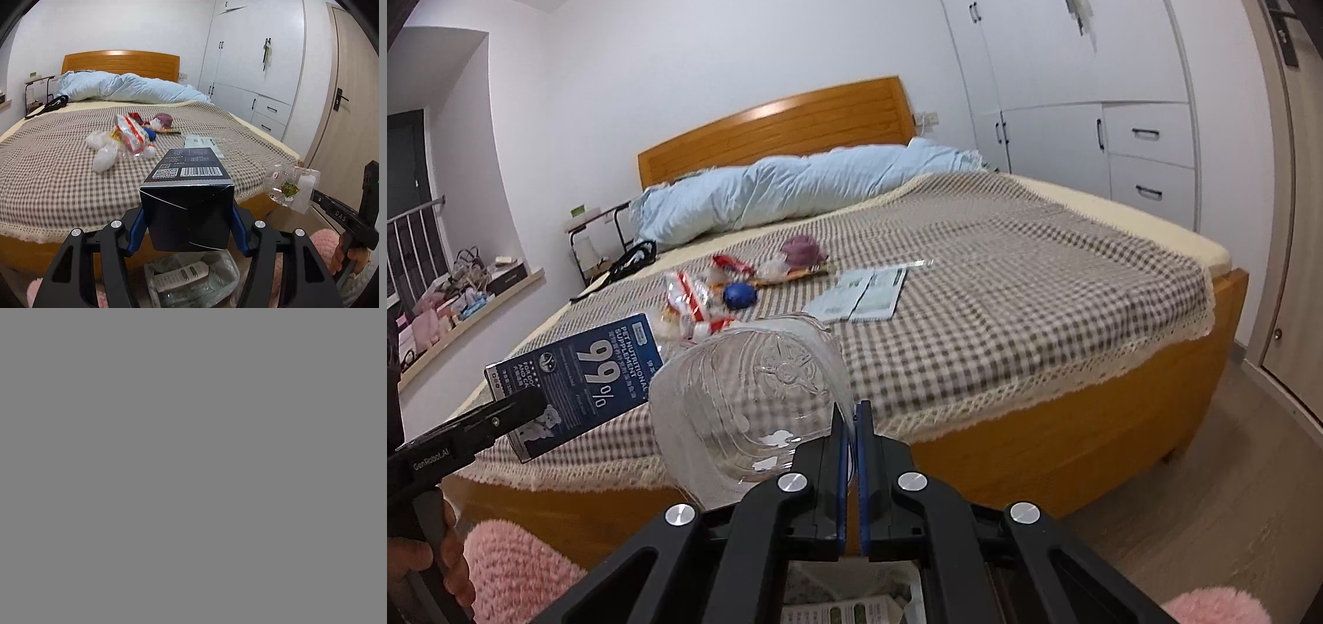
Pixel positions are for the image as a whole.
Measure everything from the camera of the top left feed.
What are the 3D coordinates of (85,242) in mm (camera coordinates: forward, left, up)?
(56, 56, -46)

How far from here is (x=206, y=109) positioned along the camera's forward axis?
1.02 meters

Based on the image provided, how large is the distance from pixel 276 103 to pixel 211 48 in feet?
4.84

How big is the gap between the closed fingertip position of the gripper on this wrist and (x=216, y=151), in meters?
0.36

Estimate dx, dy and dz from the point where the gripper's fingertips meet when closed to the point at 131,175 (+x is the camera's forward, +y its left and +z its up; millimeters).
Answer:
(158, 117, 1)

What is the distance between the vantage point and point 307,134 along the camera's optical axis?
35.98 inches

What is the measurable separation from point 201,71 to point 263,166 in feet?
7.44

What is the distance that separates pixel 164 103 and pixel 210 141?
64.2 cm

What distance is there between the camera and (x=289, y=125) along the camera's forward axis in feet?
3.48

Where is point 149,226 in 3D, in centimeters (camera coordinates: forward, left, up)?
(9.3, 2.7, -4.8)

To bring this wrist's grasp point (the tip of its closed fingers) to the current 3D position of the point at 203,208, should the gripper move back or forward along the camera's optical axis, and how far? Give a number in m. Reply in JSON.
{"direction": "back", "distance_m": 0.043}

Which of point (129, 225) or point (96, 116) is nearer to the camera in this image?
point (129, 225)

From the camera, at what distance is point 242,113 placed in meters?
1.54

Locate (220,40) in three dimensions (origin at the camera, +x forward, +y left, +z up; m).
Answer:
(1.593, -0.492, 1.774)

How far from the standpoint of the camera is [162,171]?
11.3cm

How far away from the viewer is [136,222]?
7.8 centimetres

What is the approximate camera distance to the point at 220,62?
1.71 meters

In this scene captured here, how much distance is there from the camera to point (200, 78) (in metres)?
2.21

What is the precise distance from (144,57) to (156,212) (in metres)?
2.19

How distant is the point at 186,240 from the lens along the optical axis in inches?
3.71

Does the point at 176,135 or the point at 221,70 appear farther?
the point at 221,70

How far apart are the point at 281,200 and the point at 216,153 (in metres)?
0.31

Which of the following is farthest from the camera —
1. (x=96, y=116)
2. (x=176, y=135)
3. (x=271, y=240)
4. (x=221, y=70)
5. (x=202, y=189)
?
(x=221, y=70)

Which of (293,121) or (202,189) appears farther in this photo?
(293,121)

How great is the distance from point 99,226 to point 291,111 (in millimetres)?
1457

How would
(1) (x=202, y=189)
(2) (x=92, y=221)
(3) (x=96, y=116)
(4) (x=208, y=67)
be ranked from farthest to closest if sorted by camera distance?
(4) (x=208, y=67) > (3) (x=96, y=116) > (2) (x=92, y=221) > (1) (x=202, y=189)

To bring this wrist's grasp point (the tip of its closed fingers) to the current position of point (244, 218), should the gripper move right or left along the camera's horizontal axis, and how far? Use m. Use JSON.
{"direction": "right", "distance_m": 0.035}
